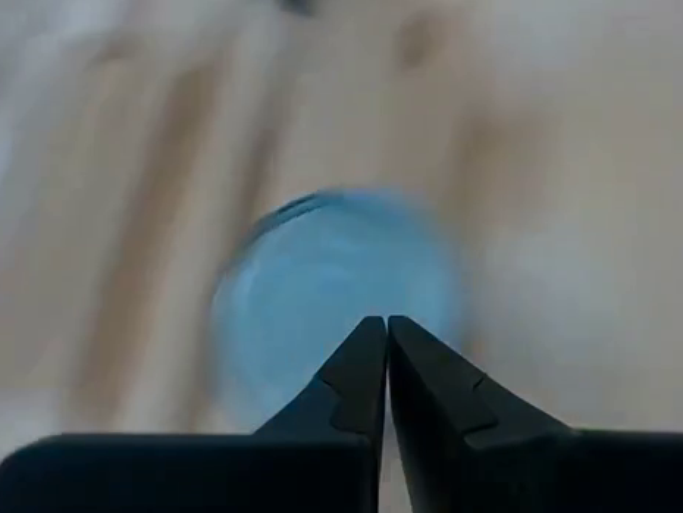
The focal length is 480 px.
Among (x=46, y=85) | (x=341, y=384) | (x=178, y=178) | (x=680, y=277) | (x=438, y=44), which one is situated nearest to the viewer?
(x=341, y=384)

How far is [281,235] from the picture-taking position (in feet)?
0.563

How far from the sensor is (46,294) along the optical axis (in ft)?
0.820

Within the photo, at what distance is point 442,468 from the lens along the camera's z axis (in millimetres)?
66

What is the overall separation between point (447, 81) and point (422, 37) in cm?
3.3

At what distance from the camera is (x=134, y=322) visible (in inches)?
8.75

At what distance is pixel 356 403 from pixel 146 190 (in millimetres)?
225

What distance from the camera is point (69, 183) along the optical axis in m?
0.281

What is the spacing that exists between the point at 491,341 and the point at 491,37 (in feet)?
0.463

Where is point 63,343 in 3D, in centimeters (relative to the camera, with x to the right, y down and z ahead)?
(-13.6, 4.2, 23.3)

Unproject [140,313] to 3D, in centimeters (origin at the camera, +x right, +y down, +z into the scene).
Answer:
(-9.4, 2.7, 22.3)

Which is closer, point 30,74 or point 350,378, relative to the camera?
point 350,378

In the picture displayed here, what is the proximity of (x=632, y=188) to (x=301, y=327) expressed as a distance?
127 millimetres

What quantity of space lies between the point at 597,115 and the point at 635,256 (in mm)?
60

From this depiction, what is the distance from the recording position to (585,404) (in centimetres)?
14.8

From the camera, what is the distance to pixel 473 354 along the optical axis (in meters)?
0.165

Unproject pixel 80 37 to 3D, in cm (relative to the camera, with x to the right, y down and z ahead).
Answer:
(-18.9, -15.8, 34.3)

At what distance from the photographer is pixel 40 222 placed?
276 mm

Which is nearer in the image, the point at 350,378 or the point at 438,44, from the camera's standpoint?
the point at 350,378

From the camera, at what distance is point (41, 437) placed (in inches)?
8.50

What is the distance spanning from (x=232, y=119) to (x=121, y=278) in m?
0.100

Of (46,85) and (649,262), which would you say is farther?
(46,85)

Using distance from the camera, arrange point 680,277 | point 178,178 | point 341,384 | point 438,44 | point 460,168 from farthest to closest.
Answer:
point 178,178 → point 438,44 → point 460,168 → point 680,277 → point 341,384
